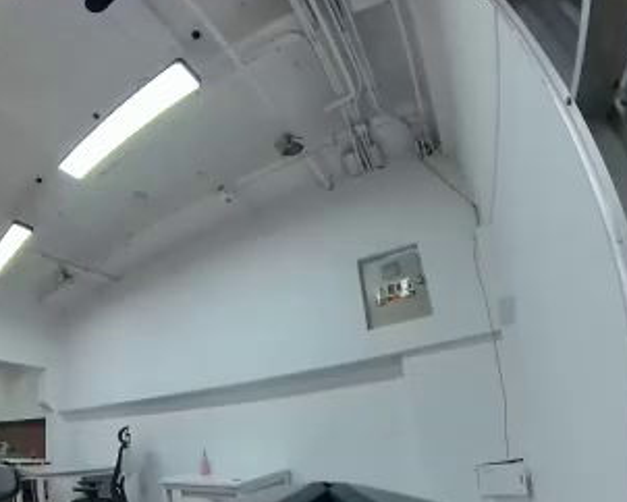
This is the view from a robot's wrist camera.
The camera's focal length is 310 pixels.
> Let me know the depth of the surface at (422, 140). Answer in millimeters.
About 2361 mm
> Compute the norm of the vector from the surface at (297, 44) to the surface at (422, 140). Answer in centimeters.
About 111.8 cm
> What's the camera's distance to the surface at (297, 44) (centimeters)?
About 199.6 cm
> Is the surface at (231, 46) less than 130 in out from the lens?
Yes
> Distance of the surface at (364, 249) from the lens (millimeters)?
About 2332 mm
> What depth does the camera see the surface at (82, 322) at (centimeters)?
About 374.4 cm
